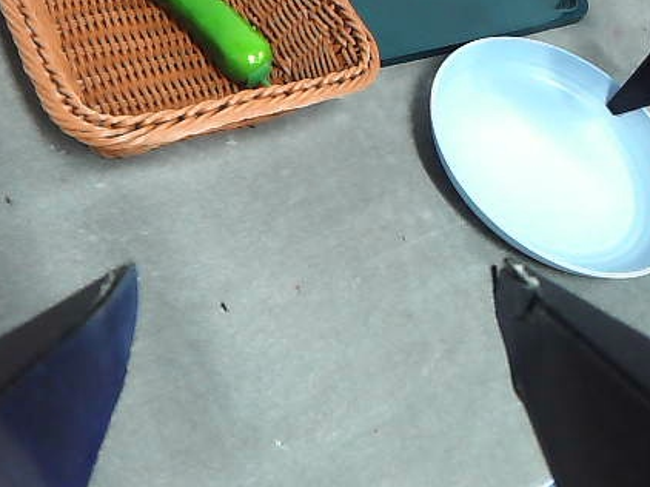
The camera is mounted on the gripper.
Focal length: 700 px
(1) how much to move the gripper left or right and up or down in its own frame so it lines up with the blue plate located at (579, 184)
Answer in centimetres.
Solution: Shift 18.6 cm right and 13.1 cm down.
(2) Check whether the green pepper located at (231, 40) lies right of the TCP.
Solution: no
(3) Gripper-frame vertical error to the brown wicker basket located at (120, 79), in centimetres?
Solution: Shift 3.7 cm down.
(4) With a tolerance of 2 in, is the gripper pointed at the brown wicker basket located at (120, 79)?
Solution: no
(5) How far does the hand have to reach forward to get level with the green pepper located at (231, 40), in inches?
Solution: 11.6 in in the pointing direction.
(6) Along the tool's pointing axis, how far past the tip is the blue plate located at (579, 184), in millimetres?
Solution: The blue plate located at (579, 184): 344 mm.
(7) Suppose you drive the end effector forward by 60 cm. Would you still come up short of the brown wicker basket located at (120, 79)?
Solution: no
